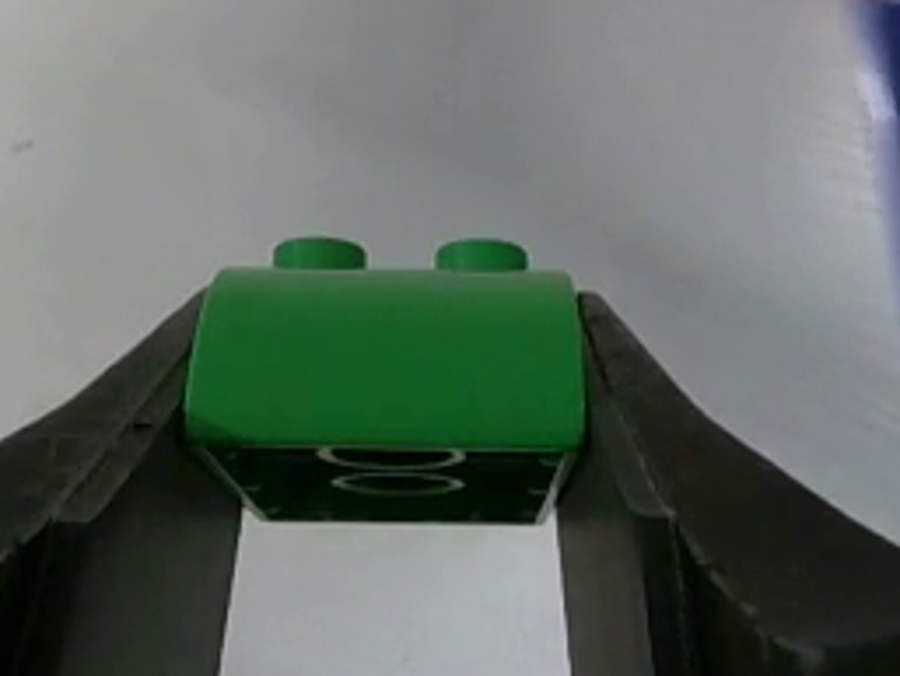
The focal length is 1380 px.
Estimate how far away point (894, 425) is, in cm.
30.2
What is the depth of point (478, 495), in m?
0.122
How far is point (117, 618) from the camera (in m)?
0.089
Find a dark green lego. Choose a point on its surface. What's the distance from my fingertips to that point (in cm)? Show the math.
Where the fingertips would meet: at (400, 324), depth ~ 14.9 cm
Dark green lego: at (358, 394), depth ~ 11.1 cm
Ahead = object depth - fingertip depth = 11.1 - 14.9 = -3.8 cm
Right of the fingertips ~ -0.2 cm
Down from the fingertips ~ 0.1 cm
Total distance = sqrt(ahead**2 + right**2 + down**2) = sqrt((-3.8)**2 + (-0.2)**2 + 0.1**2) = 3.8 cm
